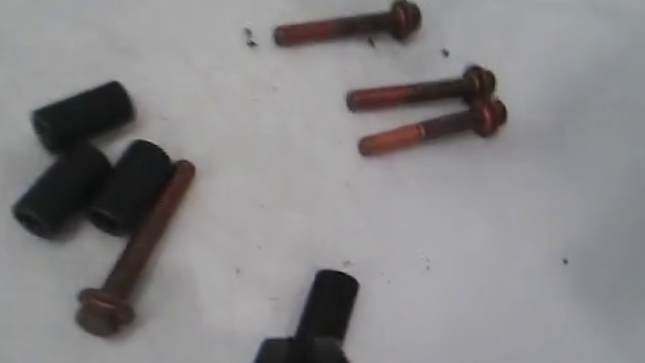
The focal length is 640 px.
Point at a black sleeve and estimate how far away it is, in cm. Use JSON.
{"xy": [329, 304], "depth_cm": 24.0}
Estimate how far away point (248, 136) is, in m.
0.281
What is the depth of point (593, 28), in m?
0.386
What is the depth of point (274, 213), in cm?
26.7
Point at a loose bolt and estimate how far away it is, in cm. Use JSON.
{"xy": [136, 246], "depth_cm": 23.2}
